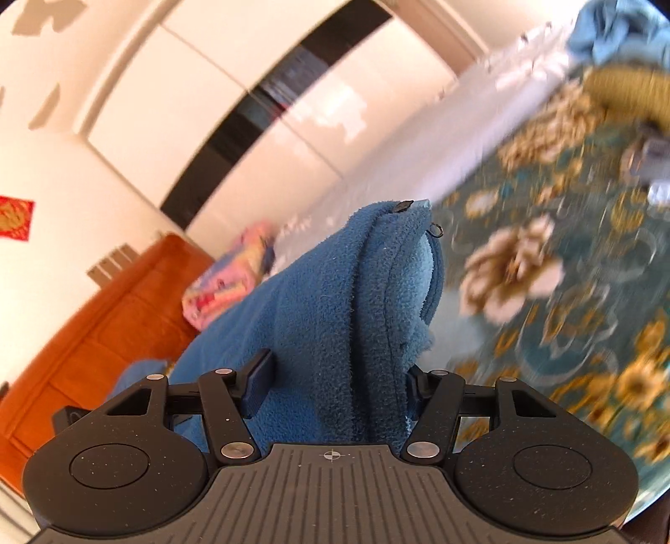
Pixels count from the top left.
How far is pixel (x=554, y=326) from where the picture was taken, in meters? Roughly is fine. 0.24 meters.
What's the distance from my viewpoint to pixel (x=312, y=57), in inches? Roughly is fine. 61 inches.
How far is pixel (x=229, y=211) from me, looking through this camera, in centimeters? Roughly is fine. 203 centimeters.
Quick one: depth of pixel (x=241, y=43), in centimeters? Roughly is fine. 148 centimeters.
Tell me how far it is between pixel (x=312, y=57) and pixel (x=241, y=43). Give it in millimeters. 475 millimeters.
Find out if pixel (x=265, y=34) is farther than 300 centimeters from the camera Nope.
